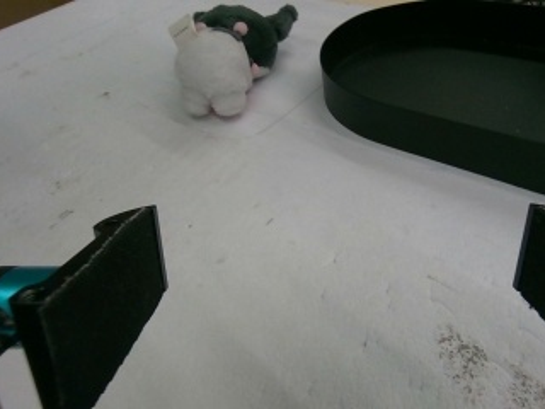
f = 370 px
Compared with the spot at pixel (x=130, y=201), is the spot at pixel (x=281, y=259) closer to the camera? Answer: yes
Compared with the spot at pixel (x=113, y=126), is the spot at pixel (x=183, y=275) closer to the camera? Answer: yes
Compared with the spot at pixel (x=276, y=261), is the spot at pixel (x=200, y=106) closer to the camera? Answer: no
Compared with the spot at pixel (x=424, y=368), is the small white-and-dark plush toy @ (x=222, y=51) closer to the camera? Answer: no
